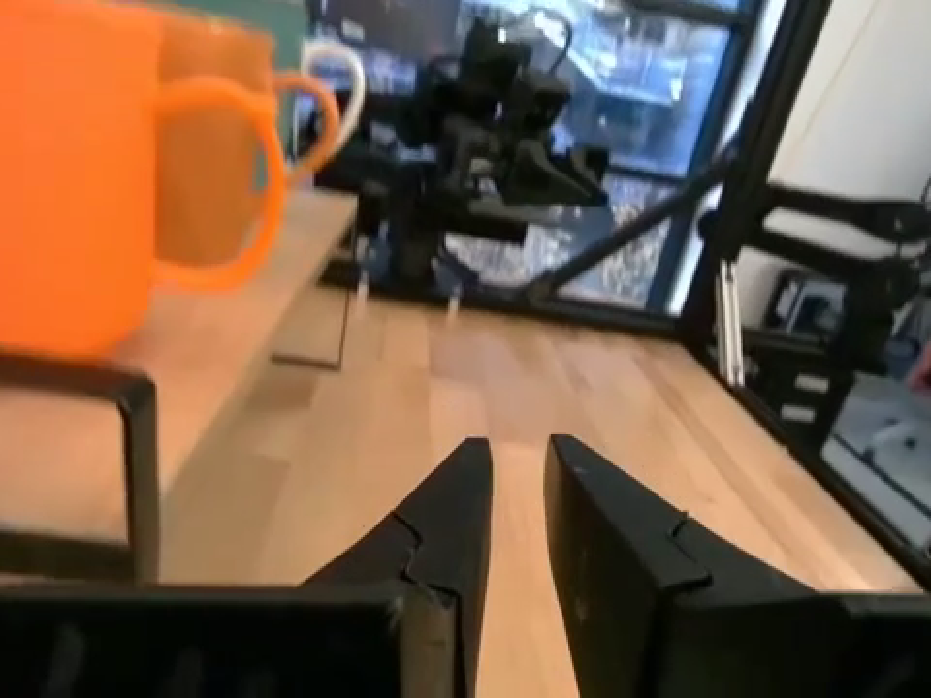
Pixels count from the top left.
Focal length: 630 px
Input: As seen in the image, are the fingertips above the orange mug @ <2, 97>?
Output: no
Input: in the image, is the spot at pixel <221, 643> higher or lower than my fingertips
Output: lower
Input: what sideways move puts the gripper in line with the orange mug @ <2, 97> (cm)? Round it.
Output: left 11
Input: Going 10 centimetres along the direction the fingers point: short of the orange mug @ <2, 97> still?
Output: no
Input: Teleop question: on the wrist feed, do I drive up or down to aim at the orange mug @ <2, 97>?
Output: up
